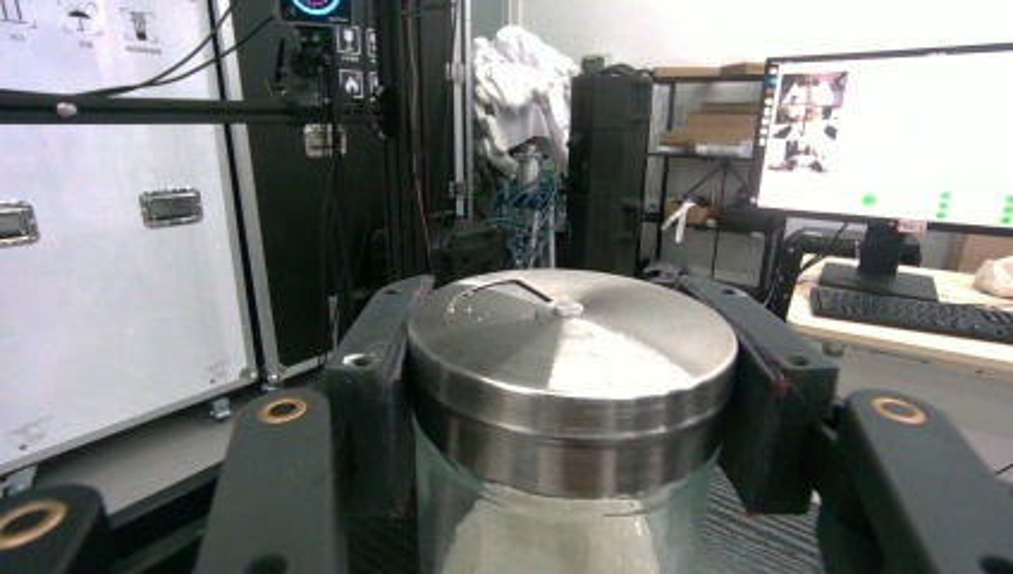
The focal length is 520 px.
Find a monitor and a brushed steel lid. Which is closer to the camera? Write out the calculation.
Monitor: at (892, 132), depth ≈ 107.8 cm
Brushed steel lid: at (569, 347), depth ≈ 7.5 cm
Depths: 7.5 < 107.8
Closer: brushed steel lid
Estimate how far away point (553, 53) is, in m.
2.669
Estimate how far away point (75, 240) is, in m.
1.365
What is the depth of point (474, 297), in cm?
9.2
